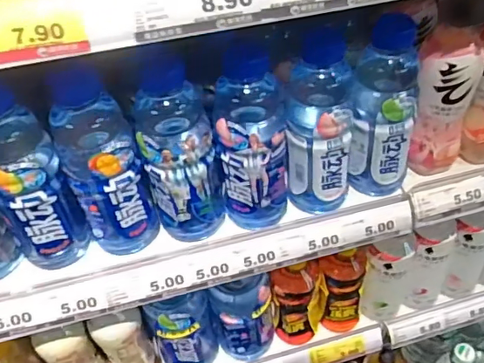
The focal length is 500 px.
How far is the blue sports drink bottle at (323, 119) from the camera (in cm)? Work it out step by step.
Endpoints: (319, 27), (318, 213)
Actual size: about 19.2 cm
Size in the image = sqrt((319 - 318)^2 + (213 - 27)^2) = 186 px
Distance from the camera = focal length * actual size / size in the image = 500 * 19.2 / 186 = 51.6 cm
